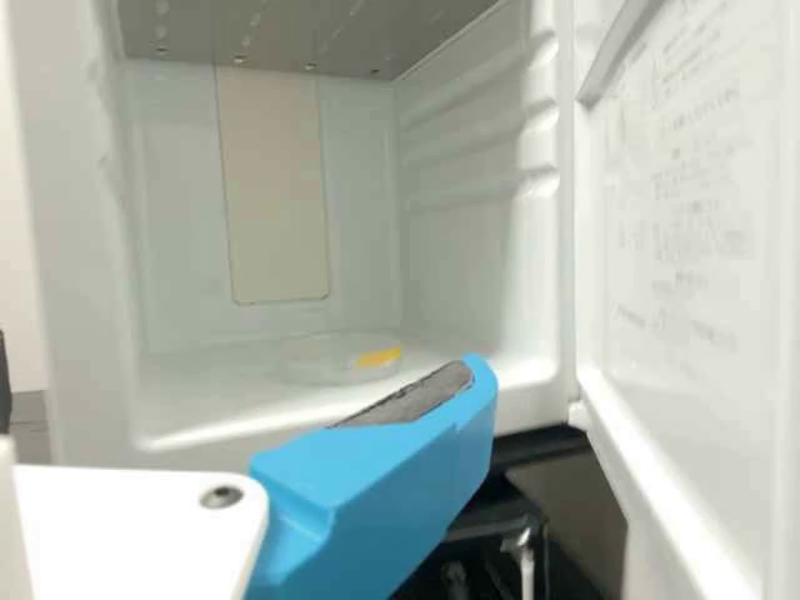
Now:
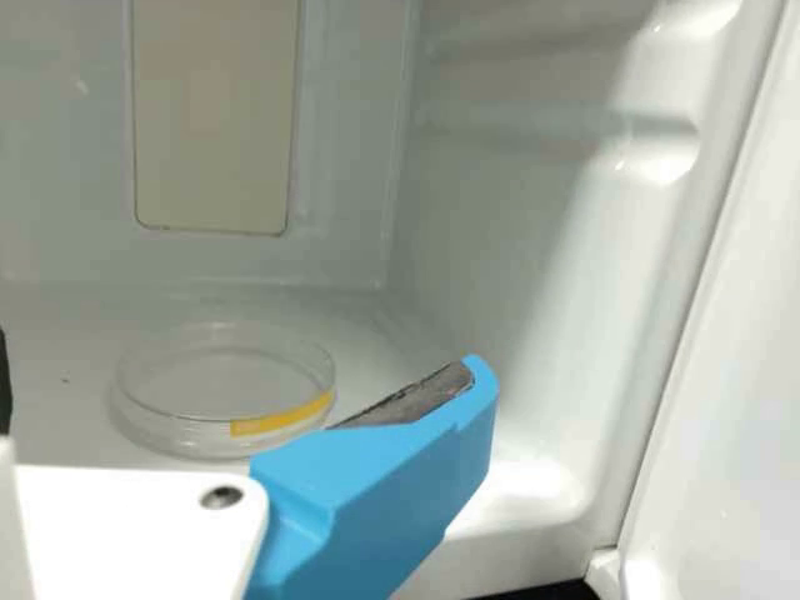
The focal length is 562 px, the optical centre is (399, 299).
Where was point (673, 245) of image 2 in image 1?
[561, 223]
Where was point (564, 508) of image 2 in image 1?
[546, 377]
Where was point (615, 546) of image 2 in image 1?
[579, 398]
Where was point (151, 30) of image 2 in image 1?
[234, 180]
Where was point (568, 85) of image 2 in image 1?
[494, 163]
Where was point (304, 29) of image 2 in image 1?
[325, 164]
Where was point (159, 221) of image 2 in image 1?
[248, 301]
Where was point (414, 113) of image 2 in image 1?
[402, 202]
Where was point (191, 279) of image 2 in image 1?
[272, 337]
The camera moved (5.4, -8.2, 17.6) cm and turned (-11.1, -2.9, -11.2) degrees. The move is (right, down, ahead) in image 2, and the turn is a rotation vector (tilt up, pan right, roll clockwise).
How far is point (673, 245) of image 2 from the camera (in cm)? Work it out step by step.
Same point in image 1: (561, 223)
Lens distortion: small
Without the rotation = (561, 223) rotated by (11.1, 2.9, 11.2) degrees = (623, 145)
Parallax in y = 145 - 245 = -100 px
Pixels from centre = 145 - 299 = -154 px
Depth = (focal length * move down - pixels from centre * move ahead) / parallax = (562 * (-8.2) - (-154) * 17.6) / (-100) = (-4608.4 - (-2710.4)) / (-100) = -1898 / (-100) = 19.0 cm
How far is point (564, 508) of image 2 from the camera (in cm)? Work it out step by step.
Same point in image 1: (546, 377)
Lens distortion: small
Without the rotation = (546, 377) rotated by (11.1, 2.9, 11.2) degrees = (567, 298)
Parallax in y = 298 - 508 = -210 px
Pixels from centre = 298 - 299 = -1 px
Depth = (focal length * move down - pixels from centre * move ahead) / parallax = (562 * (-8.2) - (-1) * 17.6) / (-210) = (-4608.4 - (-17.6)) / (-210) = -4590.8 / (-210) = 21.9 cm
